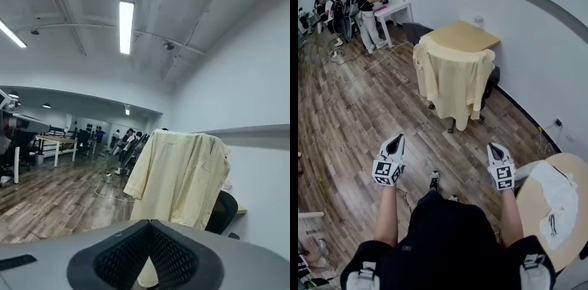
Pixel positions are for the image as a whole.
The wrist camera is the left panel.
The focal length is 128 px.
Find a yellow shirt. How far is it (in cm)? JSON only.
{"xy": [179, 177], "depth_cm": 41.3}
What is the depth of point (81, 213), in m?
1.643
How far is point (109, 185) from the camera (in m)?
2.993
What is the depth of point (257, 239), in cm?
79.5
